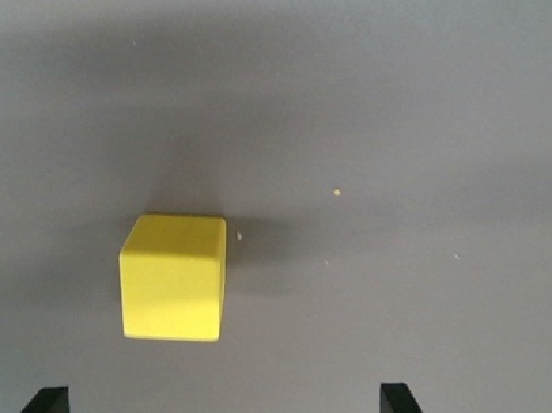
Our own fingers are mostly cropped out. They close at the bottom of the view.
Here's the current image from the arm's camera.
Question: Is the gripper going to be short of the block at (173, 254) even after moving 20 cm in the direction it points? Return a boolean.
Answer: False

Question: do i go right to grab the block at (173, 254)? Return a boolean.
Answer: False

